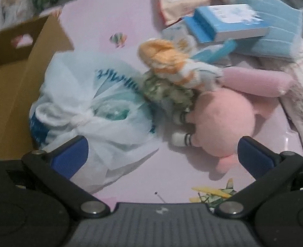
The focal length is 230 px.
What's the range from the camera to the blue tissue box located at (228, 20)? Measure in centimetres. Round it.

That's 35 centimetres.

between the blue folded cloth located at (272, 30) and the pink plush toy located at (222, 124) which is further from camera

The blue folded cloth is the more distant one.

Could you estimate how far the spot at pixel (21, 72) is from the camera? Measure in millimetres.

It's 536 millimetres away.

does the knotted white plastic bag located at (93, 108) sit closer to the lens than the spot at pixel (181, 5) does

yes

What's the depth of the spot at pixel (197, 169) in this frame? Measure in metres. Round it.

Maybe 0.36 metres.

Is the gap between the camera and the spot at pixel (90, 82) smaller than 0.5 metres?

yes

